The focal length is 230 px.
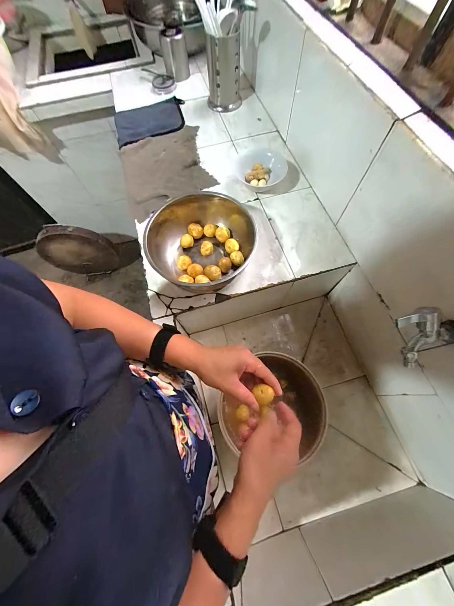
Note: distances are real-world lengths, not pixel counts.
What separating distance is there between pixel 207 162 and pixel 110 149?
24.57 inches

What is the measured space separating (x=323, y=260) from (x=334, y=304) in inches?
7.26

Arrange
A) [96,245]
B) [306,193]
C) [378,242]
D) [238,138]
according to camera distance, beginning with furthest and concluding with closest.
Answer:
[96,245]
[238,138]
[306,193]
[378,242]

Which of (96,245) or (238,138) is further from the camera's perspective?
(96,245)

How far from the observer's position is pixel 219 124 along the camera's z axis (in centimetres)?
72.0

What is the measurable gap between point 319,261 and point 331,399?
0.363 m

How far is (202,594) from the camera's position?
223 millimetres

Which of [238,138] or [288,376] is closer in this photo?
[288,376]

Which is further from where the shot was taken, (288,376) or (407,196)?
(288,376)

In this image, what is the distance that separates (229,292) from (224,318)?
141 mm

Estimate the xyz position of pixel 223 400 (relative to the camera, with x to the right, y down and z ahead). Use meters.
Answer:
(-0.008, 0.245, 0.569)

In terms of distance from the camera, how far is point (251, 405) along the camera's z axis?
0.328 meters

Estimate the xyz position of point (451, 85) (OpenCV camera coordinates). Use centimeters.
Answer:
(30.9, -29.8, 31.1)

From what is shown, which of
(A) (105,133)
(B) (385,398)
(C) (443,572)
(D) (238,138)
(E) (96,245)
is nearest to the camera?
(C) (443,572)

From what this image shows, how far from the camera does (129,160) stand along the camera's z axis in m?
0.635

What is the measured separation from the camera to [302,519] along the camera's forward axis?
0.498 meters

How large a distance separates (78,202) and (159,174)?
2.401 ft

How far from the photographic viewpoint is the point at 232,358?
0.327 metres

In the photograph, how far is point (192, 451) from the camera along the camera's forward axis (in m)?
0.285

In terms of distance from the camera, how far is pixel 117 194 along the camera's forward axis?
1.087 m

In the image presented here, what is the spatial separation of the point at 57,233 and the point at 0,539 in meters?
1.198

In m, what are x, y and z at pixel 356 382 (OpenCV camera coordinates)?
(0.340, 0.211, 0.597)

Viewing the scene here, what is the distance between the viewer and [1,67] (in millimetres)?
662
